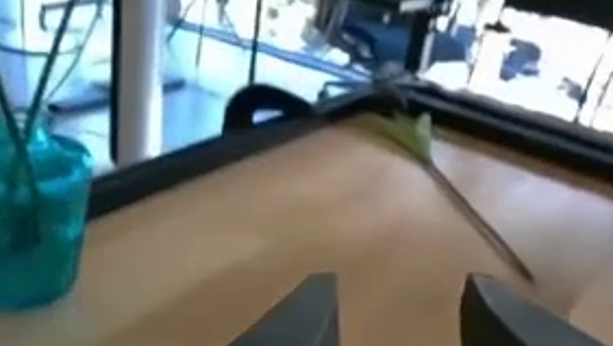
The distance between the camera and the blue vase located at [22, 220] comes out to 0.35 m.
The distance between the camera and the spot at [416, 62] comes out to 2.36 m.
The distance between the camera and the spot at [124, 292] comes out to 0.41 m.
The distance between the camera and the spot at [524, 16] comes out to 1.07 m.
